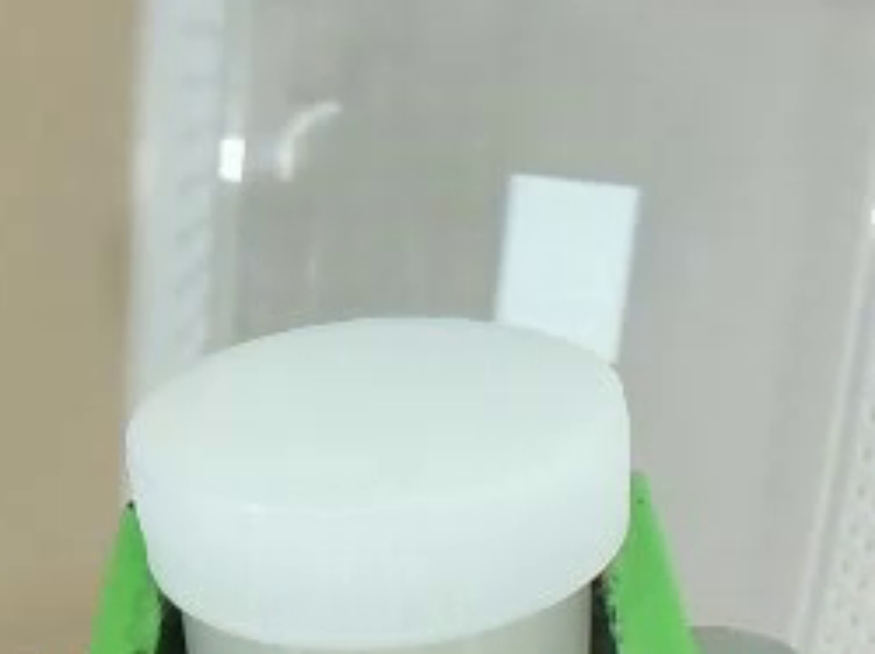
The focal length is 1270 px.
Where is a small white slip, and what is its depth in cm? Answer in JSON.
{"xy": [572, 264], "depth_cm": 34.5}
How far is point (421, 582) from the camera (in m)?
0.115
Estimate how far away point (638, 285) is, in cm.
34.7
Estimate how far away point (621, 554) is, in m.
0.133
